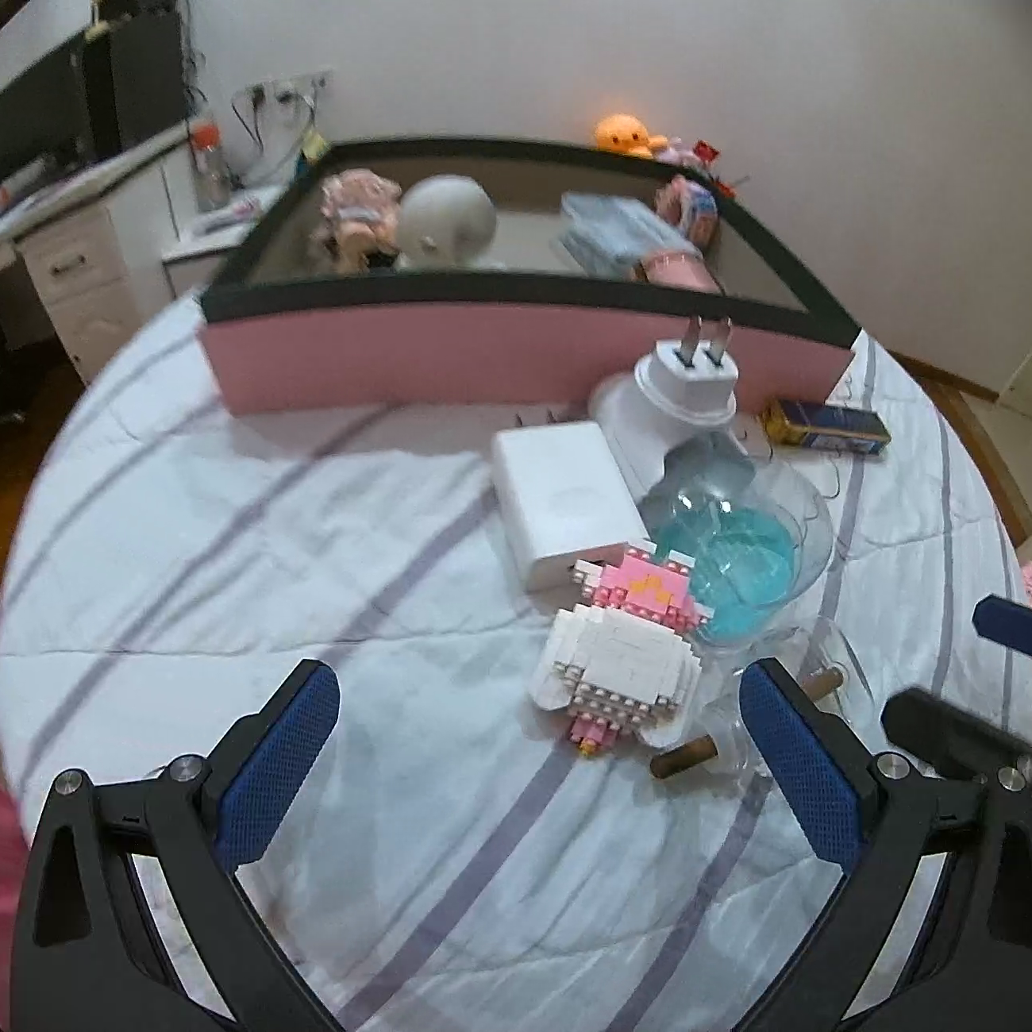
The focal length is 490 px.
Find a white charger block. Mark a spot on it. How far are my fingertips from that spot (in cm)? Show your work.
Where the fingertips would meet: at (535, 649), depth ≈ 13.1 cm
White charger block: at (567, 506), depth ≈ 15.0 cm
Ahead = object depth - fingertip depth = 15.0 - 13.1 = 1.9 cm
Right of the fingertips ≈ 1.0 cm
Down from the fingertips ≈ -4.0 cm
Straight-line distance = √(ahead² + right² + down²) = √(1.9² + 1.0² + (-4.0)²) = 4.5 cm
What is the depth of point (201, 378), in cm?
18.5
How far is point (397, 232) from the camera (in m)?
0.172
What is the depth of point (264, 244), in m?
0.182
